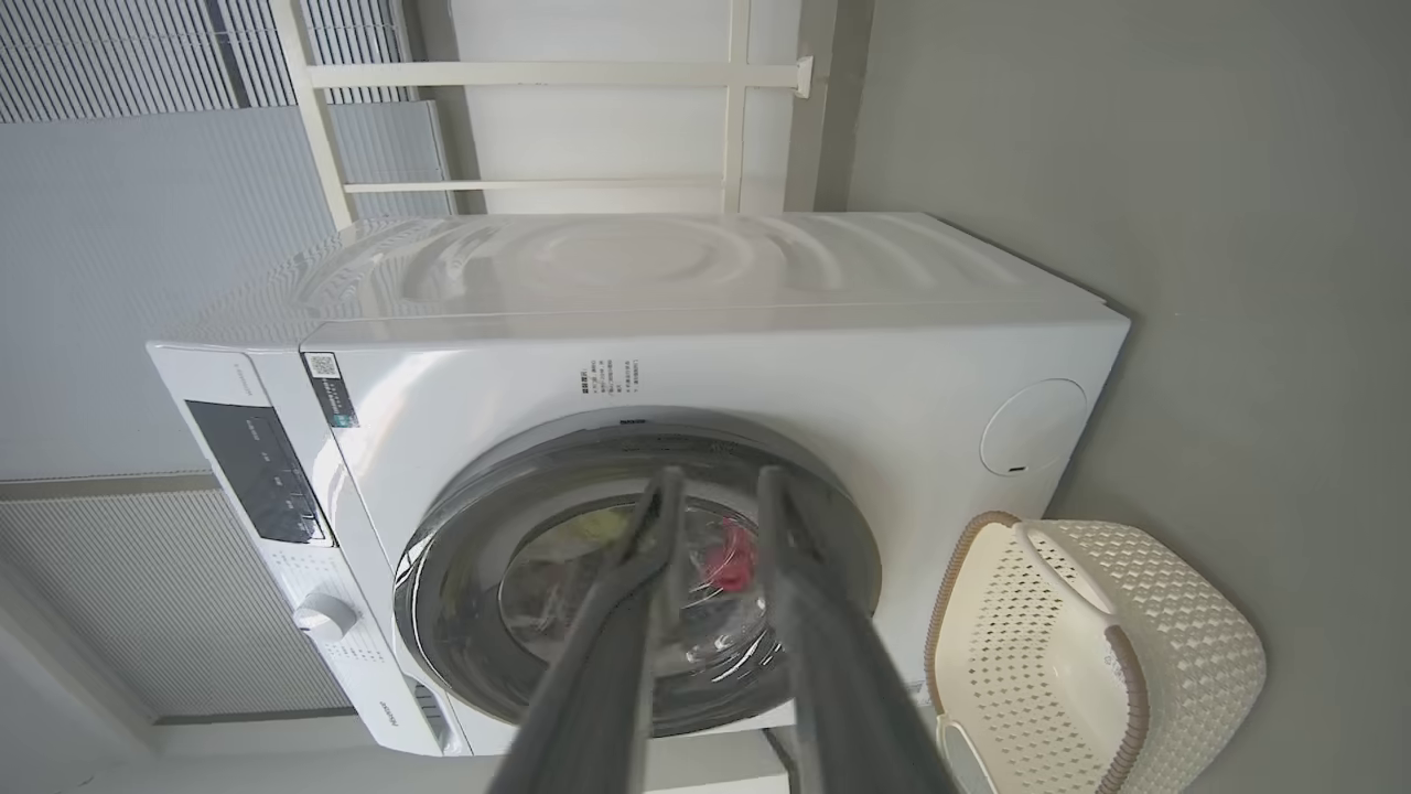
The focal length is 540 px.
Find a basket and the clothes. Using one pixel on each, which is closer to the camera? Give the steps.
Basket: at (1202, 617), depth ≈ 36.3 cm
Clothes: at (729, 564), depth ≈ 62.7 cm
Comparison: 36.3 < 62.7
Closer: basket
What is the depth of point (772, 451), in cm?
41.0
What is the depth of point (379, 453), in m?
0.419
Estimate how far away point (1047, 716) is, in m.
0.540
